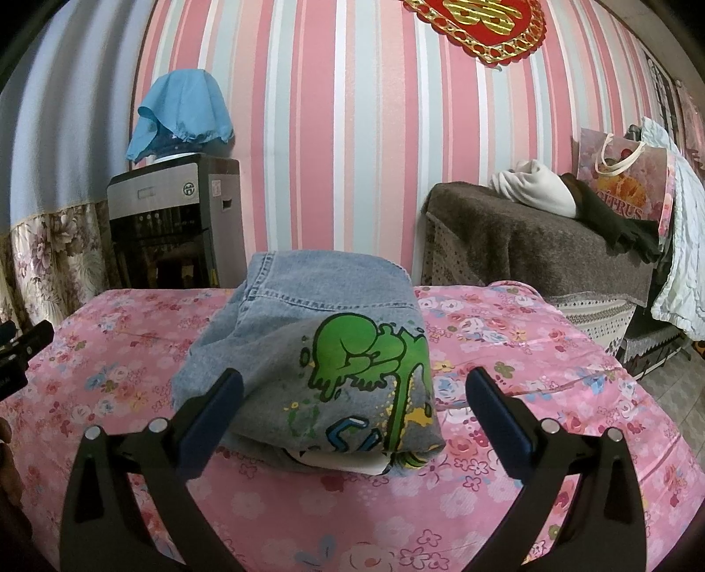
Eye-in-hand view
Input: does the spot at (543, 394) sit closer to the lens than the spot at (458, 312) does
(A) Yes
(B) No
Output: (A)
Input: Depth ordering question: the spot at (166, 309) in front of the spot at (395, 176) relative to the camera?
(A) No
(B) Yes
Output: (B)
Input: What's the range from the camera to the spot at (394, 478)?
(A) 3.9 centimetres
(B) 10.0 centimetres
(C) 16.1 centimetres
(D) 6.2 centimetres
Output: (C)
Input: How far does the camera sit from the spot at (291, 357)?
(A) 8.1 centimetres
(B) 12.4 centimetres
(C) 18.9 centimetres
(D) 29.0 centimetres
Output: (C)
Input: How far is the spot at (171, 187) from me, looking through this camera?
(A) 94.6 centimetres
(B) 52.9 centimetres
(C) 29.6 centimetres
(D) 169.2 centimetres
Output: (B)
